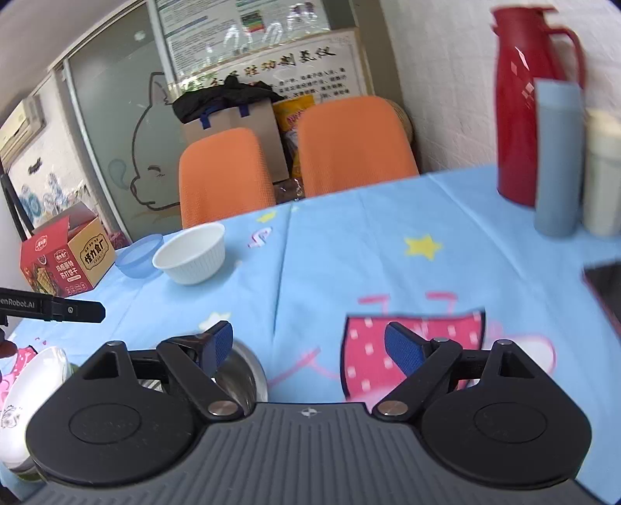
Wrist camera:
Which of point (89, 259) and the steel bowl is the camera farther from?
Point (89, 259)

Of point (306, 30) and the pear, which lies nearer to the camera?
Not in the image

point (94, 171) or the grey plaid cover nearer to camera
Not in the image

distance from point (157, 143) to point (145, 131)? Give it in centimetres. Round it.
Roughly 11 centimetres

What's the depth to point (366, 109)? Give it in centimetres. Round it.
Roughly 86 centimetres

